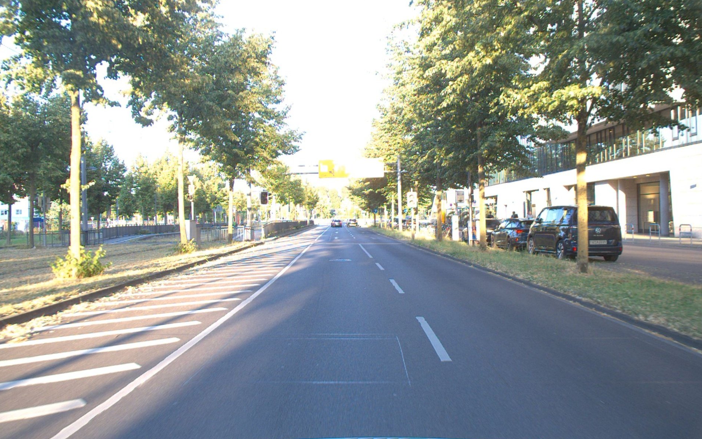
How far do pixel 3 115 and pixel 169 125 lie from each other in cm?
1174

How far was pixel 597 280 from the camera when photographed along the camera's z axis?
40.2ft

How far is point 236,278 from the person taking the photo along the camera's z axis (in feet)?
50.4

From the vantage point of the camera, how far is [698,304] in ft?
28.6

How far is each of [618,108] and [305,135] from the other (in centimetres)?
2283

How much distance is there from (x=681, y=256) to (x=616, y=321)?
1360 centimetres

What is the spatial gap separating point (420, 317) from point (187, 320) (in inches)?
139

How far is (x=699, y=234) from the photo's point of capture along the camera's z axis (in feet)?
102

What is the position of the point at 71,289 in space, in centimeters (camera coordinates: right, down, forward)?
(-532, 128, 1146)

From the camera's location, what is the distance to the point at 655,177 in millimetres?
39242

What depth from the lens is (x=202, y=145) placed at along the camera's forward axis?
33.7m

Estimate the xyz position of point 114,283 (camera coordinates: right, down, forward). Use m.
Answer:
(-5.12, 1.31, 13.00)

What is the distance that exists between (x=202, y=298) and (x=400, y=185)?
5351 centimetres

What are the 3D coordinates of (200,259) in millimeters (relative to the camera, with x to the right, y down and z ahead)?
(-5178, 1310, 20646)

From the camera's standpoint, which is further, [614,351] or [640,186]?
[640,186]

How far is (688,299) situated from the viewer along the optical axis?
937 cm

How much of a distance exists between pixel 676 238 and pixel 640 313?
24.5 meters

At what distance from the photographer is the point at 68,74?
11.6 meters

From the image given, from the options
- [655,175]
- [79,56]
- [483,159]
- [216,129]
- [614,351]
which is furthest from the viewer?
[655,175]

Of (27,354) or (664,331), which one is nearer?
(27,354)

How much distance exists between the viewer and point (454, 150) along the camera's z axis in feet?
86.3

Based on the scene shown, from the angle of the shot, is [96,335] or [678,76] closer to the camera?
[96,335]

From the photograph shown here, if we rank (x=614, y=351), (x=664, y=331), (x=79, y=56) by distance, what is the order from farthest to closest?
(x=79, y=56), (x=664, y=331), (x=614, y=351)
